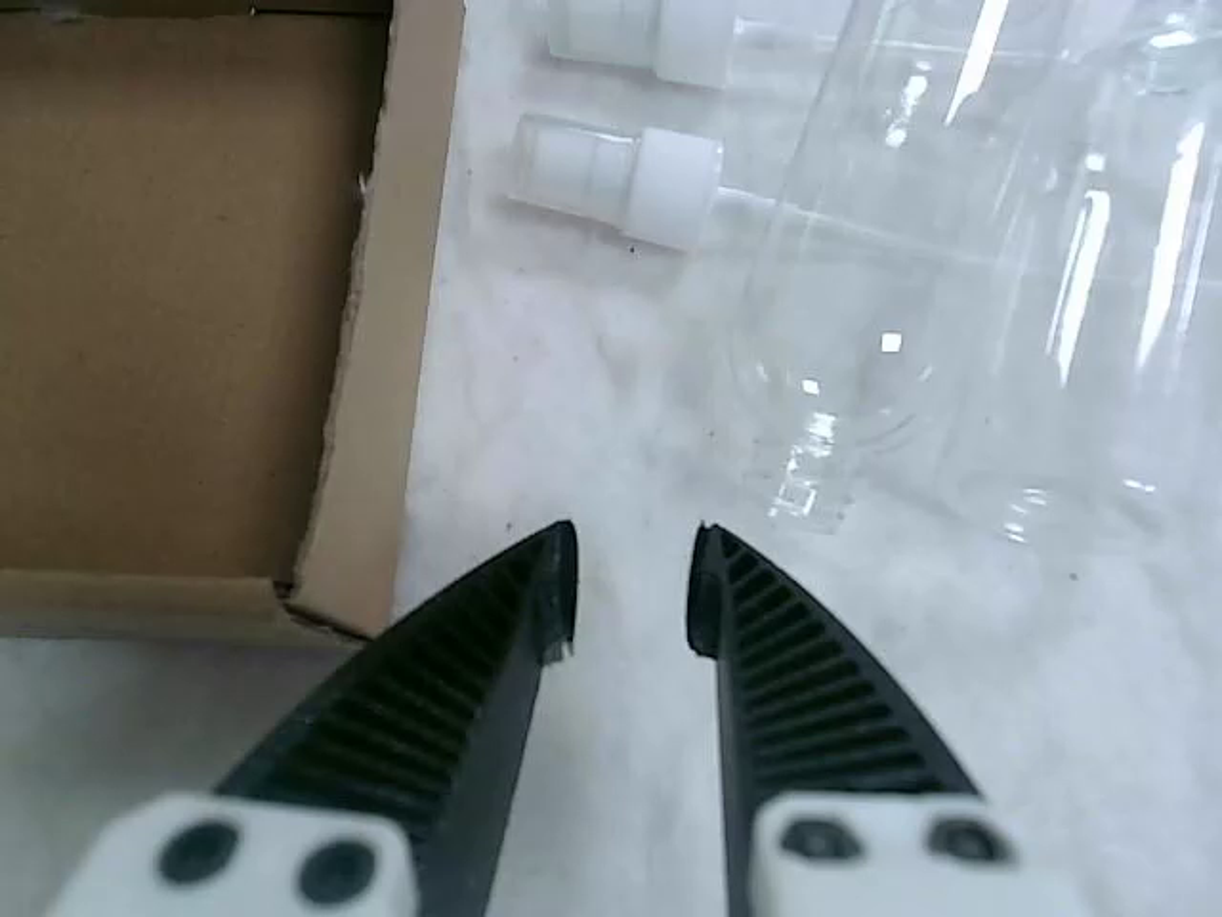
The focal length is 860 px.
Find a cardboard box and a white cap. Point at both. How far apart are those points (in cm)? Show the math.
Cardboard box: pixel (205, 469), depth ~ 17.2 cm
White cap: pixel (680, 39), depth ~ 18.8 cm
Offset in the image plane ~ 13.4 cm
Depth offset = 18.8 - 17.2 = 1.6 cm
Distance = sqrt(offset in the image plane**2 + depth offset**2) = sqrt(13.4**2 + 1.6**2) = 13.5 cm
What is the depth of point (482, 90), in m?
0.204
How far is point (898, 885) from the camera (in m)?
0.070
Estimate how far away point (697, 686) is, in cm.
16.0
